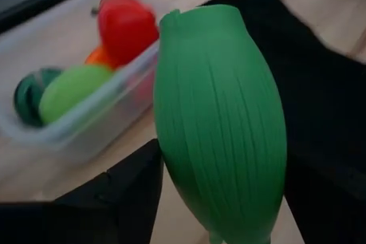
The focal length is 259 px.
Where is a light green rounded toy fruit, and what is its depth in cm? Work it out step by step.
Pixel: (71, 89)
Edge pixels: (38, 111), (102, 64)
Span in the image = √((102 − 38)² + (111 − 64)²) = 79 px
Physical span ≈ 6.2 cm
Distance from the camera = focal length × physical span ÷ span in the image = 259 × 6.2 ÷ 79 = 20.3 cm
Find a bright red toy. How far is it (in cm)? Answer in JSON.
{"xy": [126, 24], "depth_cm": 23.8}
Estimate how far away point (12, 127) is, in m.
0.173
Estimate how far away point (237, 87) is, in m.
0.083
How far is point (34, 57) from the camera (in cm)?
26.7
